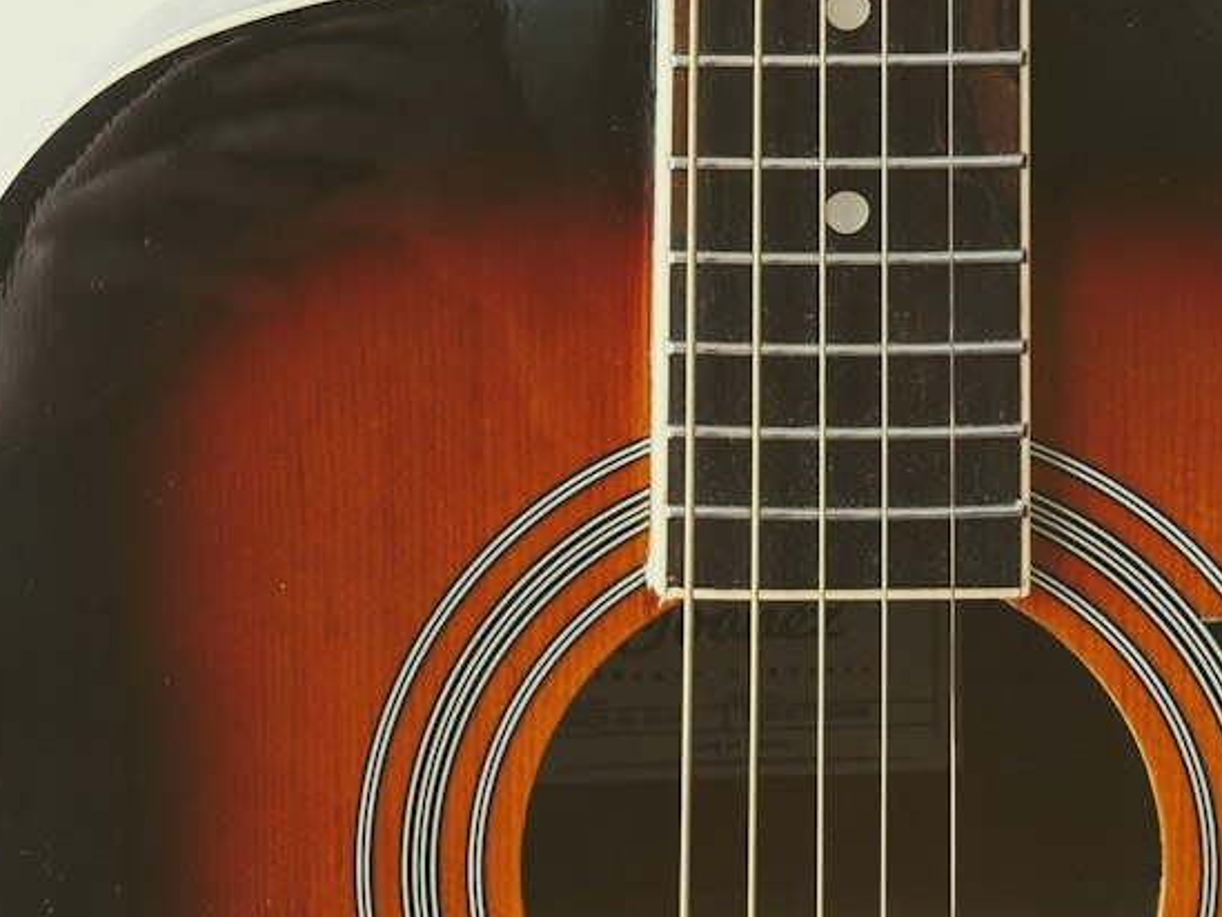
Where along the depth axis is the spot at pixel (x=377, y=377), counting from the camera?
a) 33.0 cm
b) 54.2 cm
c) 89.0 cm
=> b) 54.2 cm
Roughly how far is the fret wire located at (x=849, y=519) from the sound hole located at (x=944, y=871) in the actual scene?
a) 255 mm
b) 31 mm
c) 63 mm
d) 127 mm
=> c) 63 mm
